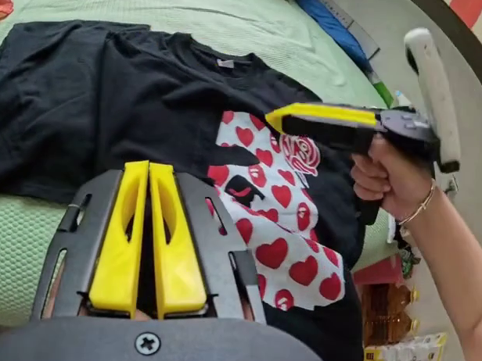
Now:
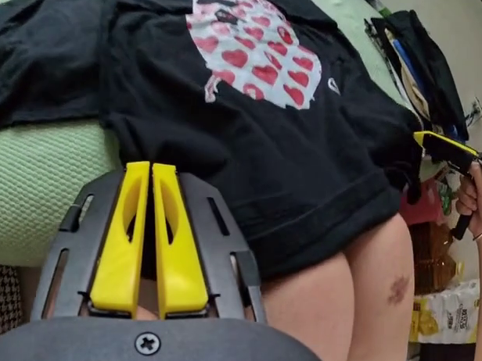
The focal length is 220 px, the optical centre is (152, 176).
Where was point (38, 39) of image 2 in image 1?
[58, 96]
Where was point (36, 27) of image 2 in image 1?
[55, 77]
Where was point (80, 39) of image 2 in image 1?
[105, 111]
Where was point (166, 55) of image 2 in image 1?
[188, 149]
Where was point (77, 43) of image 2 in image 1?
[101, 116]
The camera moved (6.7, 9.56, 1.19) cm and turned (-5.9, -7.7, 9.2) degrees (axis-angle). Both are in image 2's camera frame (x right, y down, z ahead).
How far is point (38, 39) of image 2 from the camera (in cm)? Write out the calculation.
Match in image 1: (58, 96)
Lens distortion: too large to triangulate
Depth by eye ≈ 29.2 cm
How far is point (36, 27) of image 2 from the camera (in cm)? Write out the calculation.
Match in image 1: (55, 77)
Lens distortion: too large to triangulate
Depth by eye ≈ 30.6 cm
